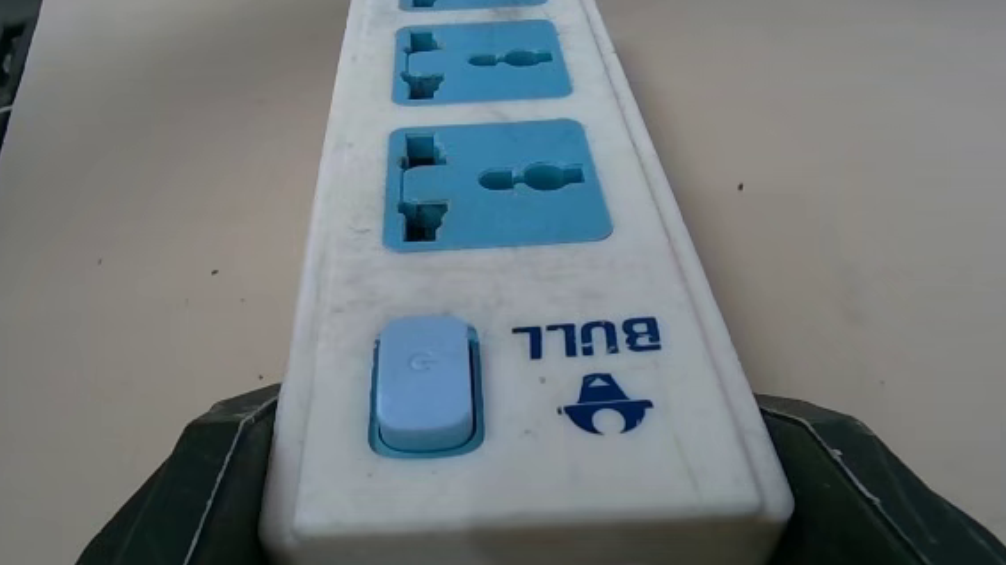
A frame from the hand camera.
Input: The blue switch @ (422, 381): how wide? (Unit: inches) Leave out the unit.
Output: 0.4
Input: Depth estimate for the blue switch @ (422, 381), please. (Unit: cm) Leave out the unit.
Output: 7.7
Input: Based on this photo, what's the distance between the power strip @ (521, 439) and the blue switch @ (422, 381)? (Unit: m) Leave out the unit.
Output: 0.012
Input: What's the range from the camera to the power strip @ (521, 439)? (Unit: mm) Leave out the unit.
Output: 74
